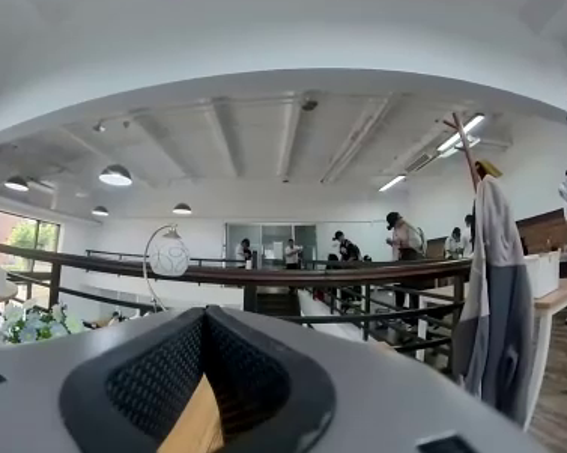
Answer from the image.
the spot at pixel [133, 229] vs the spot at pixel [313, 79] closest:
the spot at pixel [313, 79]
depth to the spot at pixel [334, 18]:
131 cm
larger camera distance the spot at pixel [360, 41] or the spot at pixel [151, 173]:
the spot at pixel [151, 173]
